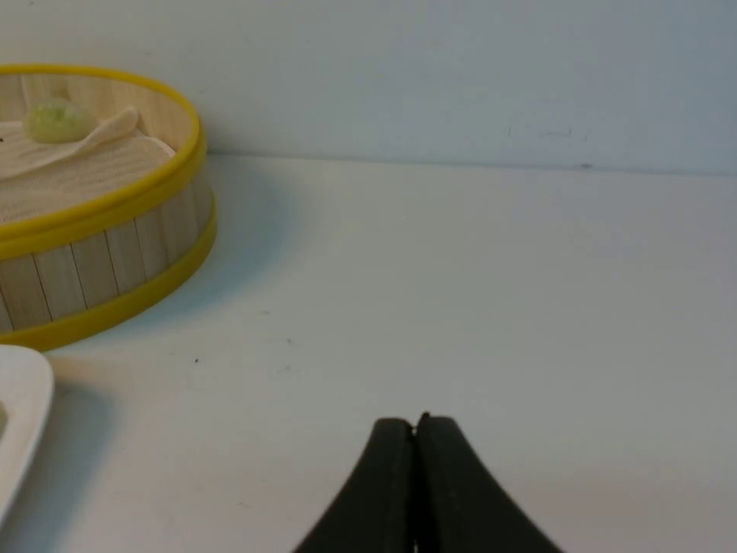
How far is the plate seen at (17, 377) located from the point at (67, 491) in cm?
about 6.8 centimeters

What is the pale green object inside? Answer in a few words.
The round wooden basket

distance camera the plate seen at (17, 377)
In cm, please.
about 32.4 centimeters

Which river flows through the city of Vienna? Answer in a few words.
The Danube

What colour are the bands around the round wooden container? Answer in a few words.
Yellow

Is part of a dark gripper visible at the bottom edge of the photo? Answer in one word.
Yes

